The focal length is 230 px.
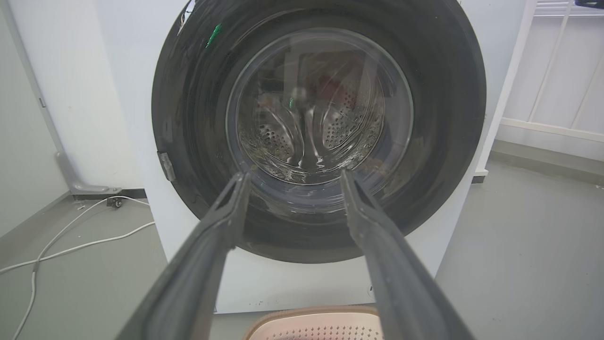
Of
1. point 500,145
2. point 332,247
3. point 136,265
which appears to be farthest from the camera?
point 500,145

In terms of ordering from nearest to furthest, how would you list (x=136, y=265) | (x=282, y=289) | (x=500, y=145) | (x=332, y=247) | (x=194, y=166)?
(x=194, y=166) < (x=332, y=247) < (x=282, y=289) < (x=136, y=265) < (x=500, y=145)

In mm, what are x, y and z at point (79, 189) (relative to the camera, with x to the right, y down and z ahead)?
(-995, 120, 1012)

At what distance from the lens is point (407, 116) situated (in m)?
0.376

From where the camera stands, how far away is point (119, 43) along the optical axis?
1.012 feet

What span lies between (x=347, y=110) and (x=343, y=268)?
0.348m

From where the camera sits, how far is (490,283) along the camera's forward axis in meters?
0.666

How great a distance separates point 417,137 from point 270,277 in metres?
0.417

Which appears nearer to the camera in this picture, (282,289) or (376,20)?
(376,20)

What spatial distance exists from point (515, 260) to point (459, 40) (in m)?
0.831

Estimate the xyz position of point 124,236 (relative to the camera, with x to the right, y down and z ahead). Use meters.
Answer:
(-0.659, 0.278, 0.856)

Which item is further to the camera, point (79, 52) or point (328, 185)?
point (79, 52)

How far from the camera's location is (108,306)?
610 mm

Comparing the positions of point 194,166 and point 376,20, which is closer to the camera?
point 376,20

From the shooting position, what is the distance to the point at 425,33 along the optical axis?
11.84 inches

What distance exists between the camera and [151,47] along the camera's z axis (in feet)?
1.033

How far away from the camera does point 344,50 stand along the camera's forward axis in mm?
342

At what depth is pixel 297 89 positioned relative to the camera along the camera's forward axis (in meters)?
0.385

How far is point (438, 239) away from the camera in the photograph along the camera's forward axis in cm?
50.6

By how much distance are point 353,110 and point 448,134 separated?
0.156 meters

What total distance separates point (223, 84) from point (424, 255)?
54.3 centimetres

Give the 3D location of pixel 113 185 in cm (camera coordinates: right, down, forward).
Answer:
(-85.9, 10.7, 105.1)

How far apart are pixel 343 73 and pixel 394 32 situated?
0.303ft
